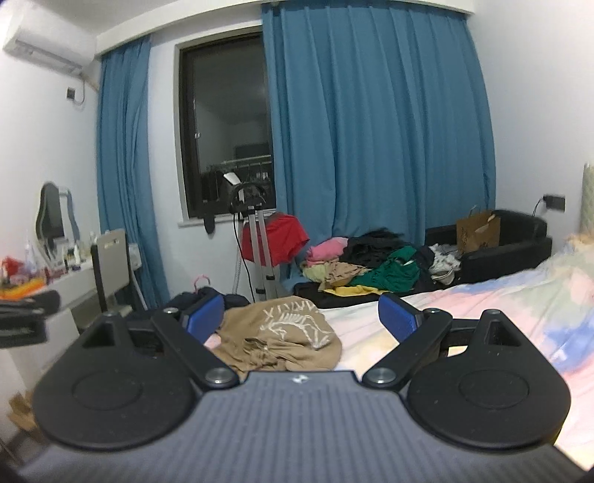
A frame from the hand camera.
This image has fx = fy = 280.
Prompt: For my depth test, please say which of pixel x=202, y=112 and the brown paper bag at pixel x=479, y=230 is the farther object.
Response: pixel x=202, y=112

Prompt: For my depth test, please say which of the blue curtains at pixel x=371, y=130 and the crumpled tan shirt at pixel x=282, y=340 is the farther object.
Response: the blue curtains

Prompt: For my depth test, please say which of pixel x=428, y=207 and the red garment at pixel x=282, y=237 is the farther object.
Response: pixel x=428, y=207

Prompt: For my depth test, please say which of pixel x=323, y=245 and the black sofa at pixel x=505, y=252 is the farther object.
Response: pixel x=323, y=245

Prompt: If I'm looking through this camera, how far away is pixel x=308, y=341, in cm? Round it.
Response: around 61 cm

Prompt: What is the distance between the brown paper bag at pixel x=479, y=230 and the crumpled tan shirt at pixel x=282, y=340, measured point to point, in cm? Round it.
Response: around 147 cm

